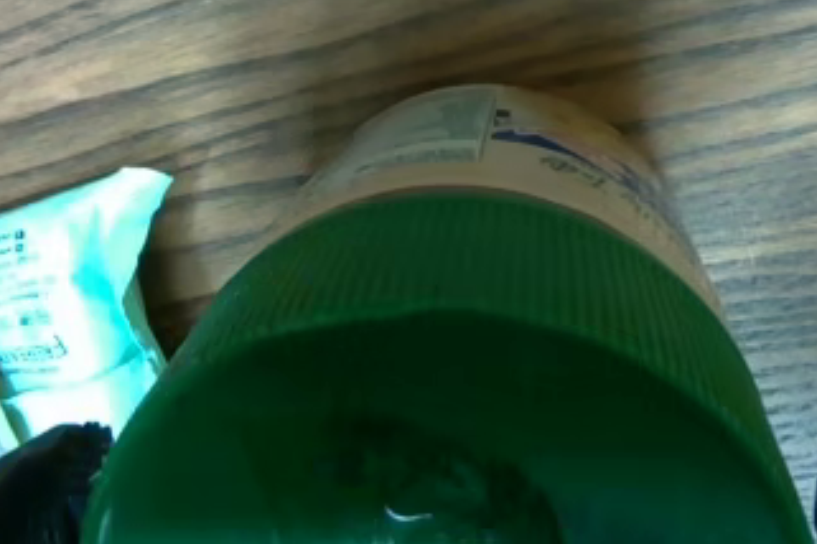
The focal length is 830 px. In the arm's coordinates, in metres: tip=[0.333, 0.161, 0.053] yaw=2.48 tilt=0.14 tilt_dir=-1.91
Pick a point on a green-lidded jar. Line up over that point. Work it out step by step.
Green-lidded jar: at (444, 443)
Where the gripper would land: (483, 265)
Error right in the image ≈ -0.001 m
Error up in the image ≈ 0.021 m, after correcting for the viewing angle (in raw pixels, the point is below the landing spot)
Image right, in the arm's axes = (cos(yaw), sin(yaw)) = (cos(2.48), sin(2.48)) = (-0.789, 0.614)
Image up, in the arm's axes = (-sin(yaw), cos(yaw)) = (-0.614, -0.789)
Move = error right × image right + error up × image up = -0.001 × (-0.789, 0.614) + 0.021 × (-0.614, -0.789) = (-0.012, -0.017) m
Goal = tip + move = (0.333, 0.161) + (-0.012, -0.017) = (0.321, 0.144) m
Length of the move = √((-0.012)² + (-0.017)²) = 0.021 m
Lined up before the move (within 0.02 m)? 0.021 ≥ 0.02, so no
